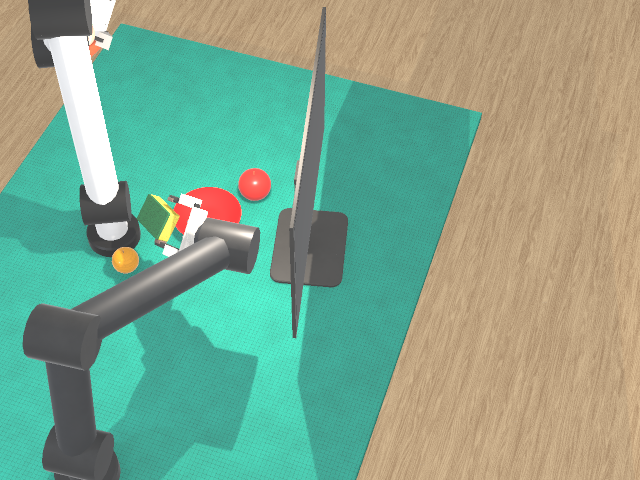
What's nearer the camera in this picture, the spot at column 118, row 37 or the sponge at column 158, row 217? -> The sponge at column 158, row 217.
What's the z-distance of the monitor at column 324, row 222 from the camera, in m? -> 2.39 metres.
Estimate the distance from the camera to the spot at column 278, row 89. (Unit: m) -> 2.67 metres.
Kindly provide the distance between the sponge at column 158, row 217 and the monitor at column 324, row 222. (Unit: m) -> 0.43 metres.
